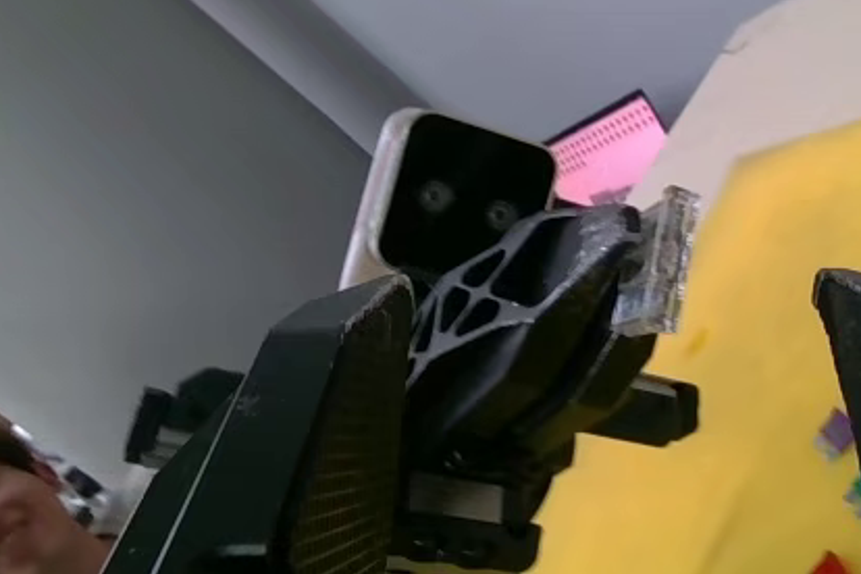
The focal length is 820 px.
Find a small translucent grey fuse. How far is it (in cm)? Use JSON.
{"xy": [662, 265], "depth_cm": 10.8}
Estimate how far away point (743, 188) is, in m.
0.576
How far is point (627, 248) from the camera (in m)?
0.111
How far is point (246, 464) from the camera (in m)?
0.063
